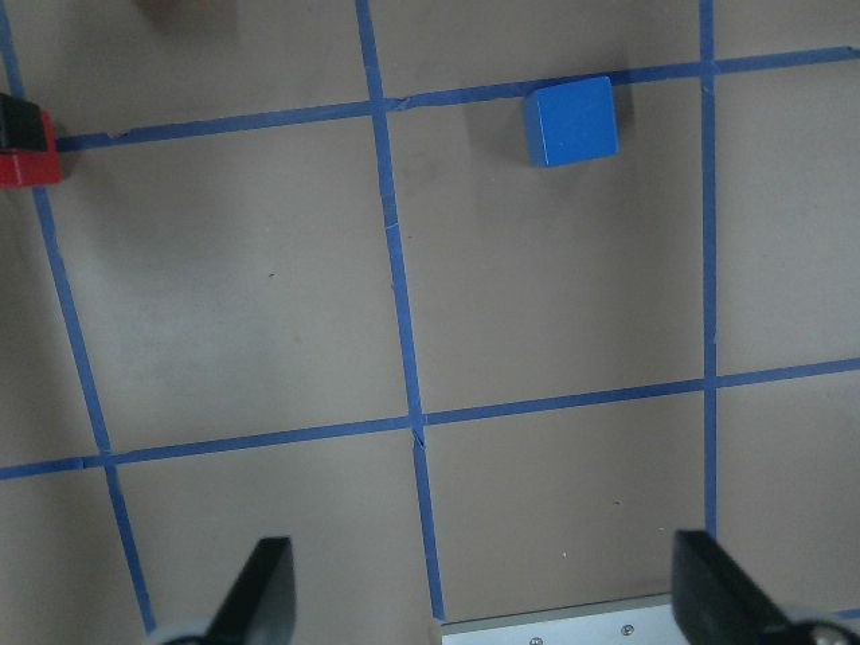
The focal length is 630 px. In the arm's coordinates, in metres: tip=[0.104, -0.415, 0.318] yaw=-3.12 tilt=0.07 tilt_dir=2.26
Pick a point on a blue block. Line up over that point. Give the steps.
Blue block: pixel (571, 128)
Spot straight below the gripper: (430, 328)
Offset right in the image ~ 0.093 m
Offset up in the image ~ 0.138 m
Image right, in the arm's axes = (cos(yaw), sin(yaw)) = (cos(-3.12), sin(-3.12)) = (-1.000, -0.022)
Image up, in the arm's axes = (-sin(yaw), cos(yaw)) = (0.022, -1.000)
Move = offset right * image right + offset up * image up = 0.093 * (-1.000, -0.022) + 0.138 * (0.022, -1.000) = (-0.090, -0.140) m
New position = tip + move = (0.104, -0.415) + (-0.090, -0.140) = (0.014, -0.555) m
Length of the move = sqrt((-0.090)**2 + (-0.140)**2) = 0.166 m
Already lined up (within 0.02 m)? 0.166 >= 0.02, so no
